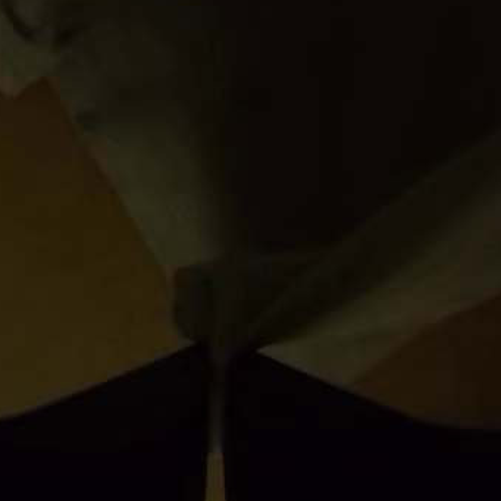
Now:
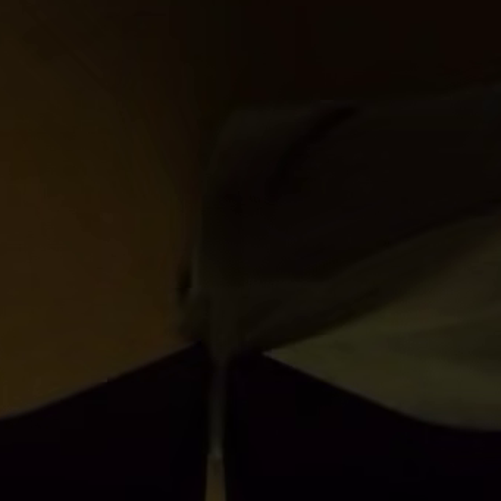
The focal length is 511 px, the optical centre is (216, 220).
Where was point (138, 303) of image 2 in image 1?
out of view
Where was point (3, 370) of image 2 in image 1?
out of view
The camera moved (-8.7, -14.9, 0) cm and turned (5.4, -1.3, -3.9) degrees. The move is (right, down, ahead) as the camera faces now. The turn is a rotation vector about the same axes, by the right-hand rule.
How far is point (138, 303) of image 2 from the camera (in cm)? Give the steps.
Same point in image 1: out of view, so can't triangulate
Estimated depth ~ 16.9 cm
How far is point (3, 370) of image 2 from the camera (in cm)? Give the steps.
Same point in image 1: out of view, so can't triangulate
Estimated depth ~ 16.6 cm
